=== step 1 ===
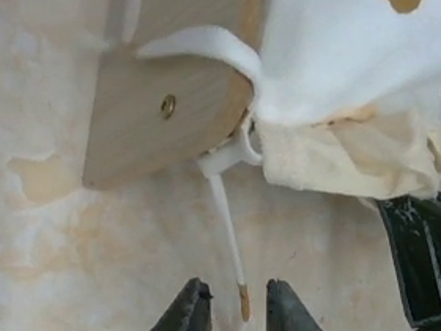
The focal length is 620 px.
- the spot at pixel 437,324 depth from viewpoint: 29.3 cm
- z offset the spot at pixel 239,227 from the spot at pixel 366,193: 13.4 cm
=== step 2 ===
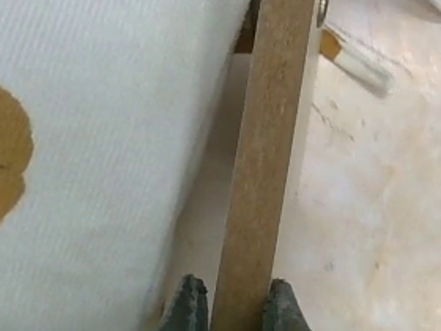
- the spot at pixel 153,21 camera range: 14.2 cm
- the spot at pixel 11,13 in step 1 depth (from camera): 36.4 cm
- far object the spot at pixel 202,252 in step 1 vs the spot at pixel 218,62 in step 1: the spot at pixel 202,252 in step 1
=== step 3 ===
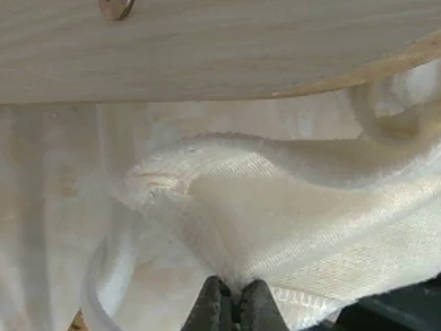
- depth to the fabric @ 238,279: 14.0 cm
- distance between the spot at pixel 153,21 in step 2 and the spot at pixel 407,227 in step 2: 17.6 cm
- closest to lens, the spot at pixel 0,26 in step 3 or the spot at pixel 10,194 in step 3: the spot at pixel 0,26 in step 3
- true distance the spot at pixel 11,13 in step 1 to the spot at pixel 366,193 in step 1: 22.6 cm
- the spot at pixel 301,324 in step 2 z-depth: 11.2 cm
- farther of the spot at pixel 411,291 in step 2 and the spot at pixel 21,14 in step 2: the spot at pixel 411,291 in step 2
